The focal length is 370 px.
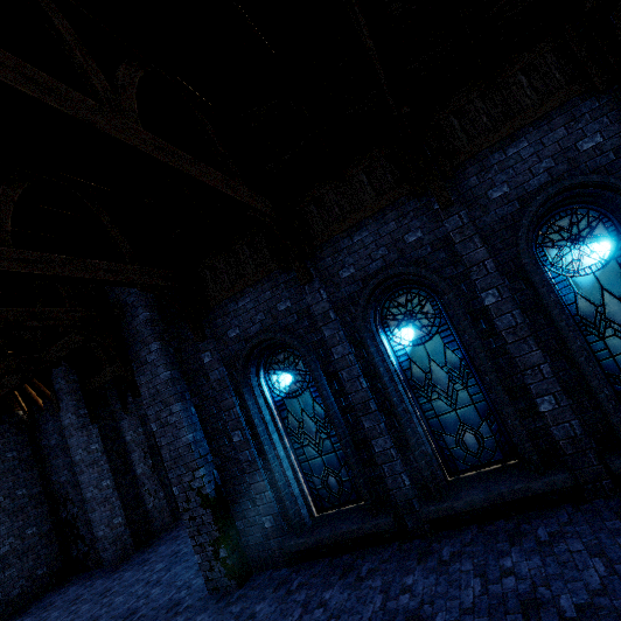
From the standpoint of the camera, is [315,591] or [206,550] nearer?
[315,591]

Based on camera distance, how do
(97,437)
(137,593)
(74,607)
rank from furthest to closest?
1. (97,437)
2. (74,607)
3. (137,593)

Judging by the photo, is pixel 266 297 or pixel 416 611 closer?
pixel 416 611

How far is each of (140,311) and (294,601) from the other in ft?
22.5

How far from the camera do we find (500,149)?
653cm

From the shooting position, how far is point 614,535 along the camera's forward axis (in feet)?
16.5

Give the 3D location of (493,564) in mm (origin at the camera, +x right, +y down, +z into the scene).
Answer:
(2640, 3684, 5427)

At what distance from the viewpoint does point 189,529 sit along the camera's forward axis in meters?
8.40

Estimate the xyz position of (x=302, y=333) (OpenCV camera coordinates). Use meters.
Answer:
(-0.17, 0.49, 7.92)

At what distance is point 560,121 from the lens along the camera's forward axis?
6194 millimetres

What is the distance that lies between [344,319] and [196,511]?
549cm

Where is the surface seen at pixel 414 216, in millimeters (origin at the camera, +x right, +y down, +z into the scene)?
(1954, -1755, 7059)

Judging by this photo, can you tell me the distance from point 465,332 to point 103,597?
506 inches

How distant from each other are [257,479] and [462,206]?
699 centimetres

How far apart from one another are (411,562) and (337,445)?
2.45m

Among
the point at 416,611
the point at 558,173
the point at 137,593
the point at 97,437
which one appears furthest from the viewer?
the point at 97,437

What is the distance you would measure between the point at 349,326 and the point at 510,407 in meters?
3.12

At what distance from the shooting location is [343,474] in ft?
26.1

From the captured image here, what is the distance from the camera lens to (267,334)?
26.1 ft

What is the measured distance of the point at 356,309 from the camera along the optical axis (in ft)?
24.5

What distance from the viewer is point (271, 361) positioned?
864cm

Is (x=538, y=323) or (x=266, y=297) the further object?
(x=266, y=297)

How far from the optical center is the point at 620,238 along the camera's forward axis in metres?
6.20
